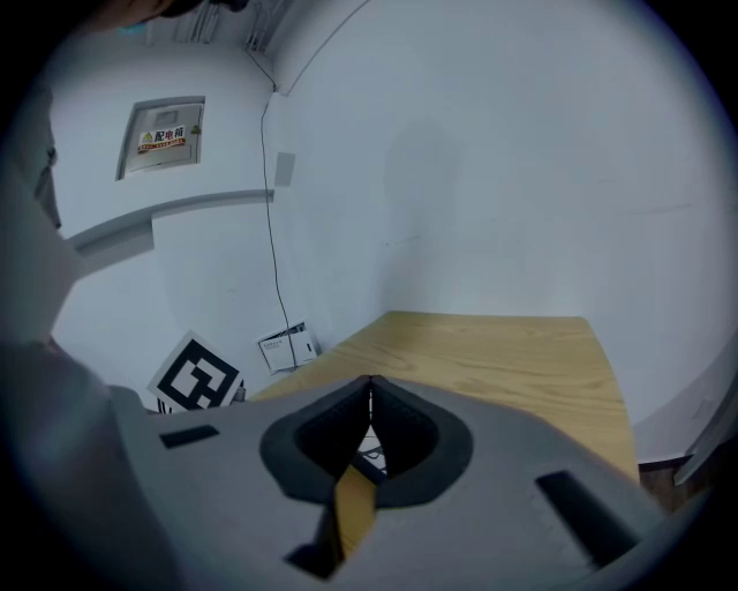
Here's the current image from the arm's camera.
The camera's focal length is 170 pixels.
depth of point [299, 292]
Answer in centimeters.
99.2 cm.

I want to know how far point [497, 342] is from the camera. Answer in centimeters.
30.6 cm.

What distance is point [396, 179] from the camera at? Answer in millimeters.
471 mm.

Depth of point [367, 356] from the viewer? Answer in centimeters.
39.2 cm.

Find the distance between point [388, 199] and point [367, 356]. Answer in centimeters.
46.4 cm.

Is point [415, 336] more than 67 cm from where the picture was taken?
No.

